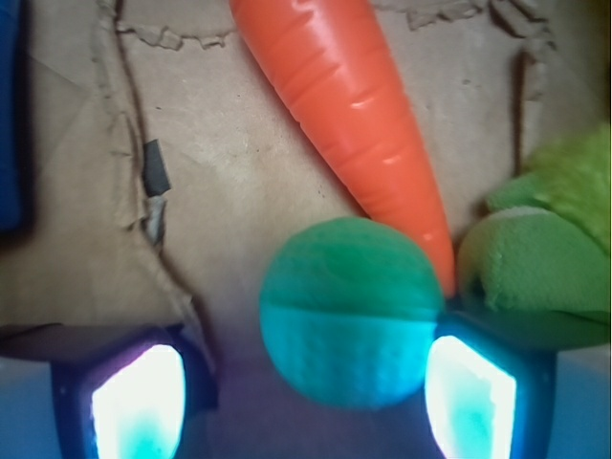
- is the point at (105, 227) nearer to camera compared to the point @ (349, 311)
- No
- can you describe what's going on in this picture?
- a gripper with two glowing fingertips is reaching down around a round green object. a shiny orange carrot lies just behind it, and there's something soft and green off to the right. it's all sitting on torn brown cardboard, with a bit of something blue at the left edge.
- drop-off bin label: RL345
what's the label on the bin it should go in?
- RL345
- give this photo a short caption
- toys on worn cardboard
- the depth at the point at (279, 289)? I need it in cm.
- 6.2 cm
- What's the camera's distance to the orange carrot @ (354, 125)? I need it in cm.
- 6.8 cm
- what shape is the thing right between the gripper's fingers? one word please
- round
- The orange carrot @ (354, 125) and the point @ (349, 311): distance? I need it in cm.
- 3.9 cm
